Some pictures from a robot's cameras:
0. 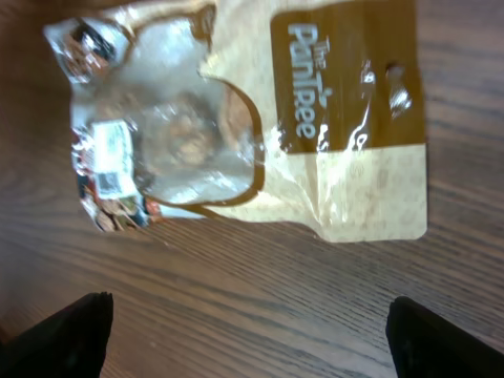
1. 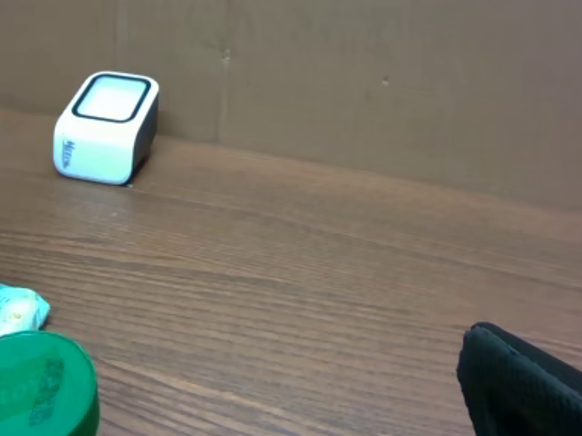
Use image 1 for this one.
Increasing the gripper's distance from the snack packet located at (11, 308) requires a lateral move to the right.
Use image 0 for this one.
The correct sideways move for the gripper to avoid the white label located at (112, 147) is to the right.
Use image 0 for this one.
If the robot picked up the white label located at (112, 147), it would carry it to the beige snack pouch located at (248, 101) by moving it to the right in the frame.
